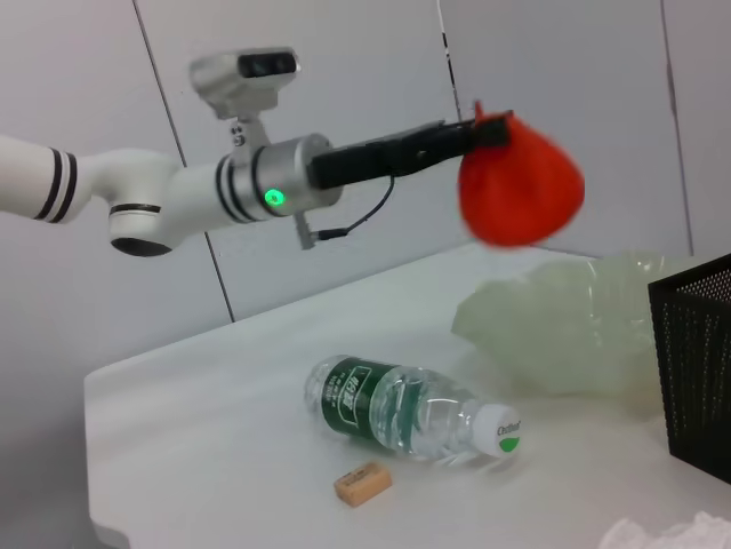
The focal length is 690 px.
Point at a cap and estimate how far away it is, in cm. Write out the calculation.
Pixel: (496, 423)
Edges: (496, 405), (496, 456)
Size in the image = 456 - 405 = 51 px
Actual size ≈ 3.1 cm
Depth = focal length × actual size / size in the image = 690 × 3.1 / 51 = 41.9 cm
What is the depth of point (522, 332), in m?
0.613
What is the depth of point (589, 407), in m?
0.500
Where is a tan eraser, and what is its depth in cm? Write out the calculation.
Pixel: (363, 483)
Edges: (339, 497), (386, 470)
Size in the image = √((386 - 339)² + (497 - 470)²) = 54 px
Actual size ≈ 3.5 cm
Depth = focal length × actual size / size in the image = 690 × 3.5 / 54 = 44.7 cm
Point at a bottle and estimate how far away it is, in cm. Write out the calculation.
Pixel: (412, 411)
Edges: (403, 453), (421, 368)
Size in the image = √((421 - 403)² + (453 - 368)²) = 87 px
Actual size ≈ 5.9 cm
Depth = focal length × actual size / size in the image = 690 × 5.9 / 87 = 46.8 cm
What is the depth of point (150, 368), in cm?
82.4
